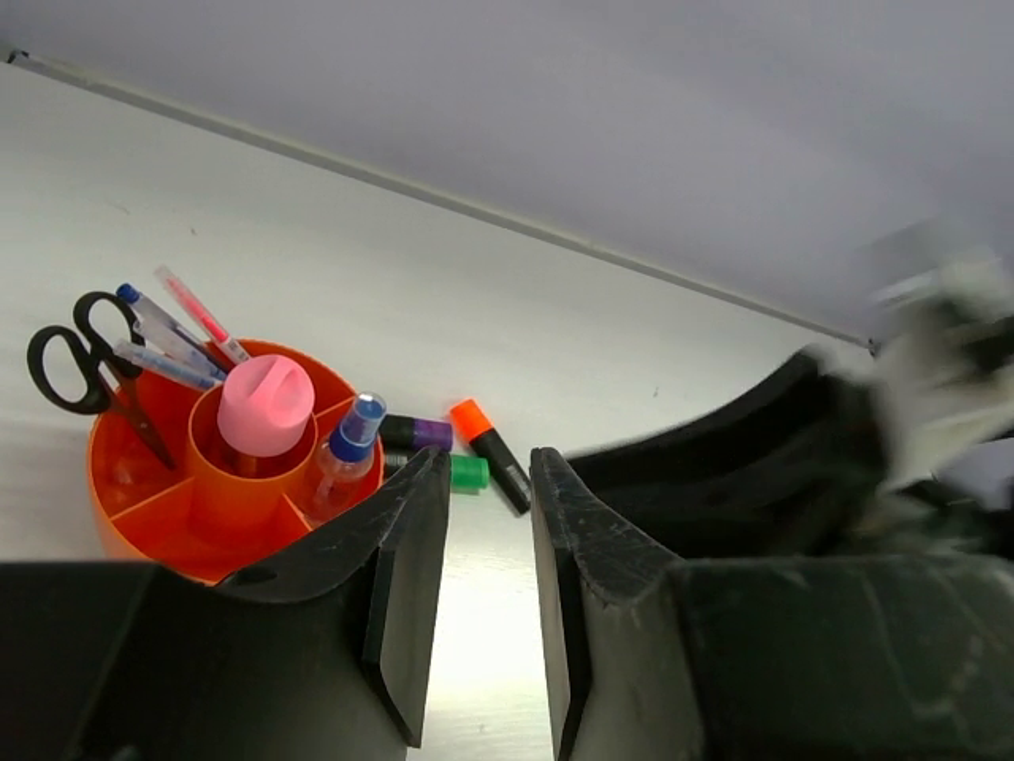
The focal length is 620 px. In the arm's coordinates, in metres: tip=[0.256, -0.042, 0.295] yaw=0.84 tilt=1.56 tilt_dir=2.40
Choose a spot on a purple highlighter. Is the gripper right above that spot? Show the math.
Purple highlighter: pixel (403, 432)
Going straight down, the gripper lands at: (289, 702)
Gap right in the picture ≈ 0.044 m
Gap up in the picture ≈ 0.190 m
Picture right, in the arm's axes = (cos(yaw), sin(yaw)) = (cos(0.84), sin(0.84)) = (0.667, 0.745)
Picture up, in the arm's axes = (-sin(yaw), cos(yaw)) = (-0.745, 0.667)
Move = gap right × picture right + gap up × picture up = 0.044 × (0.667, 0.745) + 0.190 × (-0.745, 0.667) = (-0.112, 0.160) m
Target = tip + move = (0.256, -0.042) + (-0.112, 0.160) = (0.144, 0.118) m
Length of the move = √((-0.112)² + 0.160²) = 0.195 m
Lined up (within 0.02 m)? 0.195 ≥ 0.02, so no
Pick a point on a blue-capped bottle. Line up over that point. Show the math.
Blue-capped bottle: pixel (343, 460)
Going straight down, the gripper lands at: (289, 702)
Gap right in the picture ≈ -0.009 m (measured parallel to the ground, though from here the point appears right of the landing spot)
Gap up in the picture ≈ 0.101 m
Picture right, in the arm's axes = (cos(yaw), sin(yaw)) = (cos(0.84), sin(0.84)) = (0.667, 0.745)
Picture up, in the arm's axes = (-sin(yaw), cos(yaw)) = (-0.745, 0.667)
Move = gap right × picture right + gap up × picture up = -0.009 × (0.667, 0.745) + 0.101 × (-0.745, 0.667) = (-0.081, 0.061) m
Target = tip + move = (0.256, -0.042) + (-0.081, 0.061) = (0.175, 0.019) m
Length of the move = √((-0.081)² + 0.061²) = 0.101 m
Lined up before the move (within 0.02 m)? 0.101 ≥ 0.02, so no
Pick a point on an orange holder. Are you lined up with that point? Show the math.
Orange holder: pixel (198, 519)
Going straight down, the gripper lands at: (289, 702)
Gap right in the picture ≈ -0.073 m
Gap up in the picture ≈ 0.072 m
Picture right, in the arm's axes = (cos(yaw), sin(yaw)) = (cos(0.84), sin(0.84)) = (0.667, 0.745)
Picture up, in the arm's axes = (-sin(yaw), cos(yaw)) = (-0.745, 0.667)
Move = gap right × picture right + gap up × picture up = -0.073 × (0.667, 0.745) + 0.072 × (-0.745, 0.667) = (-0.102, -0.006) m
Target = tip + move = (0.256, -0.042) + (-0.102, -0.006) = (0.154, -0.048) m
Length of the move = √((-0.102)² + (-0.006)²) = 0.102 m
Lined up (within 0.02 m)? 0.102 ≥ 0.02, so no
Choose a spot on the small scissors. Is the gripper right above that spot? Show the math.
Small scissors: pixel (100, 400)
Going straight down, the gripper lands at: (289, 702)
Gap right in the picture ≈ -0.132 m
Gap up in the picture ≈ 0.110 m
Picture right, in the arm's axes = (cos(yaw), sin(yaw)) = (cos(0.84), sin(0.84)) = (0.667, 0.745)
Picture up, in the arm's axes = (-sin(yaw), cos(yaw)) = (-0.745, 0.667)
Move = gap right × picture right + gap up × picture up = -0.132 × (0.667, 0.745) + 0.110 × (-0.745, 0.667) = (-0.170, -0.025) m
Target = tip + move = (0.256, -0.042) + (-0.170, -0.025) = (0.086, -0.067) m
Length of the move = √((-0.170)² + (-0.025)²) = 0.172 m
Lined up (within 0.02 m)? 0.172 ≥ 0.02, so no
